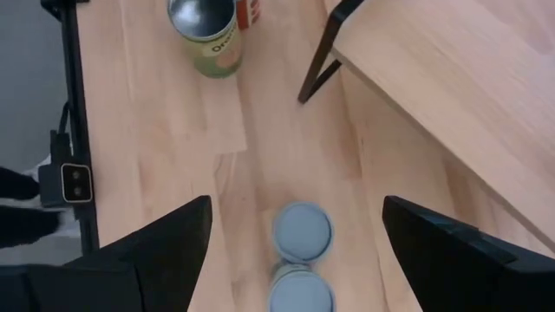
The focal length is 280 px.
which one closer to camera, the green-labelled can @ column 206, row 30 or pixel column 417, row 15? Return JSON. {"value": "pixel column 417, row 15"}
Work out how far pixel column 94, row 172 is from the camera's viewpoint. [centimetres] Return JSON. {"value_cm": 34.6}
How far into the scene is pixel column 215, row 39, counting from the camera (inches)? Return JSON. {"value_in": 11.0}
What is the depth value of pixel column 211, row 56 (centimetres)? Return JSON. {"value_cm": 30.9}
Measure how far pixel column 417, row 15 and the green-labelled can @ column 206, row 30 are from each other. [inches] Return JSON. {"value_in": 7.5}
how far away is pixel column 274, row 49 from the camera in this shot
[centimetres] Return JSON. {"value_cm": 37.7}
